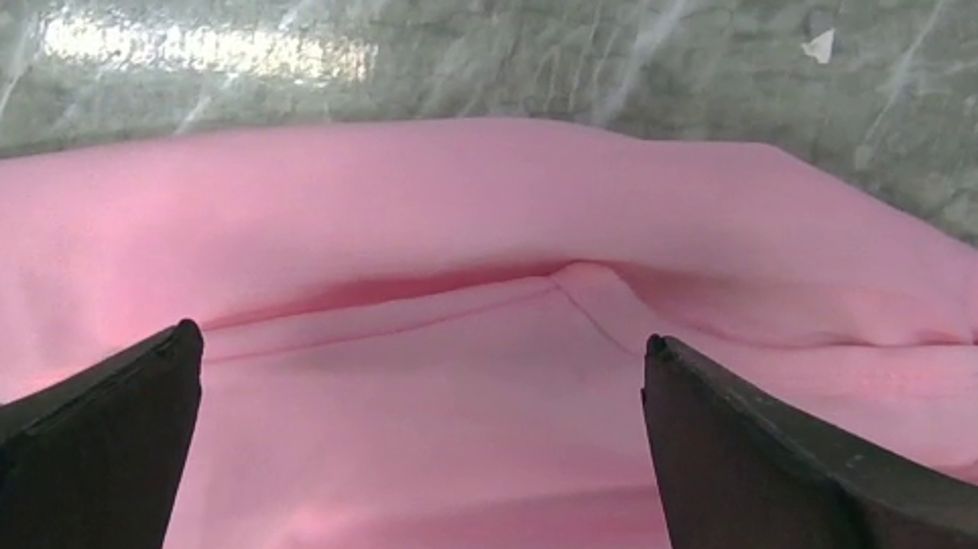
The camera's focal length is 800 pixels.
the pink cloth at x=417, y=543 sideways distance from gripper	left by 4 millimeters
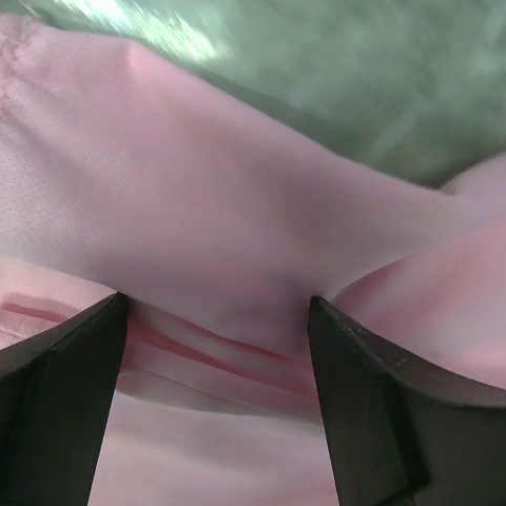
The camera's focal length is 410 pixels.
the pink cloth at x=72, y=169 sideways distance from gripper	left by 43 millimeters
